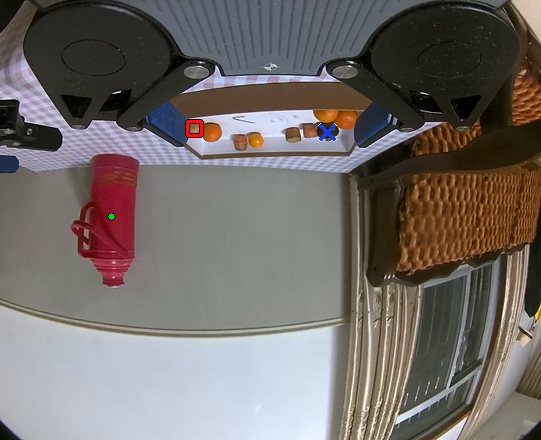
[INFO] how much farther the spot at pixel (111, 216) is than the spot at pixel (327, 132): 136 mm
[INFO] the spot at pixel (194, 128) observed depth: 447 mm
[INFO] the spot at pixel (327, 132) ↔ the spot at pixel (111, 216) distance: 580 mm
